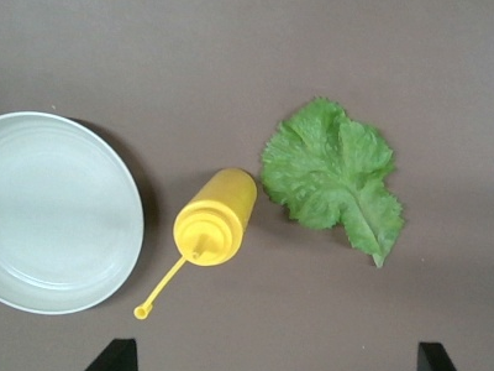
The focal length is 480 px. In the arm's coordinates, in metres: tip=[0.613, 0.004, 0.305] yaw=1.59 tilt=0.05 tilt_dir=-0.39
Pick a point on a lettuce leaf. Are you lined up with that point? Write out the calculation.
Lettuce leaf: pixel (327, 163)
Where the gripper would land: (305, 190)
Gap right in the image ≈ 0.021 m
Gap up in the image ≈ 0.026 m
Image right, in the arm's axes = (cos(yaw), sin(yaw)) = (cos(1.59), sin(1.59)) = (-0.019, 1.000)
Image up, in the arm's axes = (-sin(yaw), cos(yaw)) = (-1.000, -0.019)
Move = gap right × image right + gap up × image up = 0.021 × (-0.019, 1.000) + 0.026 × (-1.000, -0.019) = (-0.026, 0.021) m
New position = tip + move = (0.613, 0.004) + (-0.026, 0.021) = (0.587, 0.025) m
Length of the move = √((-0.026)² + 0.021²) = 0.033 m
Lined up (within 0.02 m)? 0.033 ≥ 0.02, so no
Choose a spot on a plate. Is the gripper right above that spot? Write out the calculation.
Plate: pixel (40, 207)
Where the gripper would land: (305, 190)
Gap right in the image ≈ -0.261 m
Gap up in the image ≈ -0.015 m
Image right, in the arm's axes = (cos(yaw), sin(yaw)) = (cos(1.59), sin(1.59)) = (-0.019, 1.000)
Image up, in the arm's axes = (-sin(yaw), cos(yaw)) = (-1.000, -0.019)
Move = gap right × image right + gap up × image up = -0.261 × (-0.019, 1.000) + (-0.015) × (-1.000, -0.019) = (0.020, -0.261) m
New position = tip + move = (0.613, 0.004) + (0.020, -0.261) = (0.633, -0.257) m
Length of the move = √(0.020² + (-0.261)²) = 0.262 m
Lined up (within 0.02 m)? 0.262 ≥ 0.02, so no
